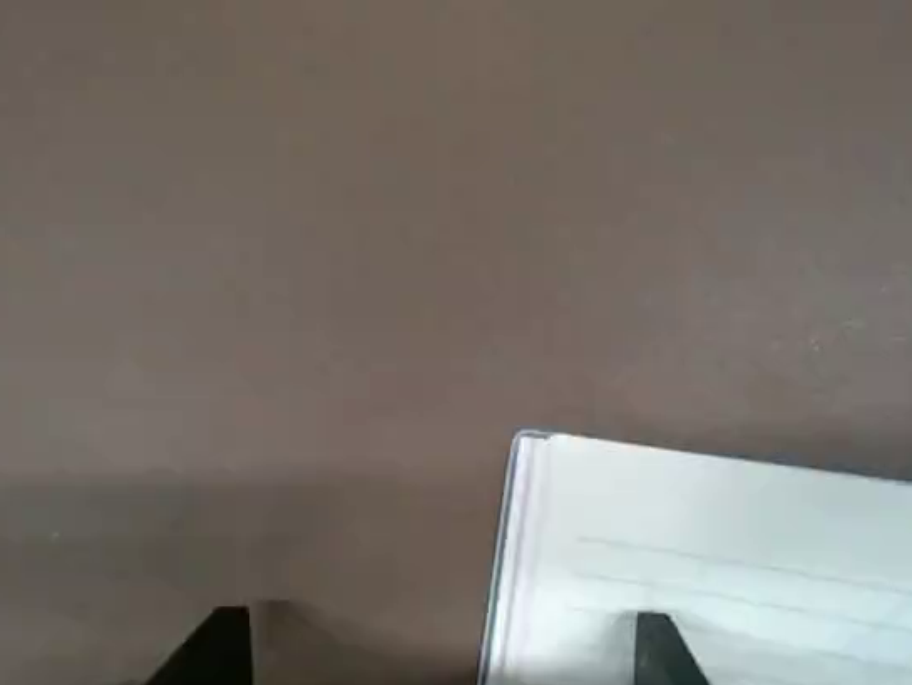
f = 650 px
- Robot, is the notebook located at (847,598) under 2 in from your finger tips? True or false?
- False
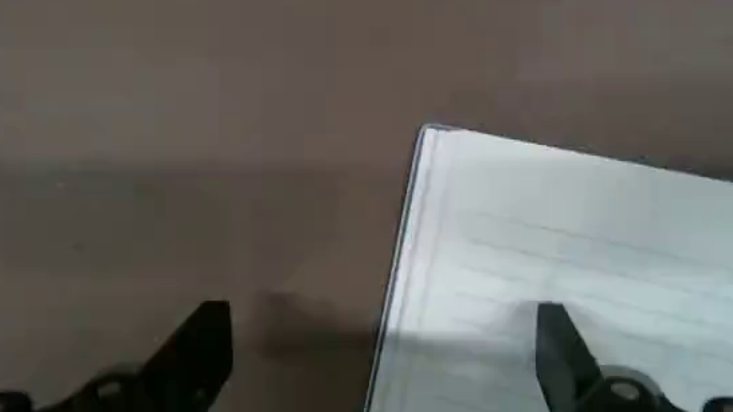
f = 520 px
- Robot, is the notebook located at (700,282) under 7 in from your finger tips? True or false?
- True
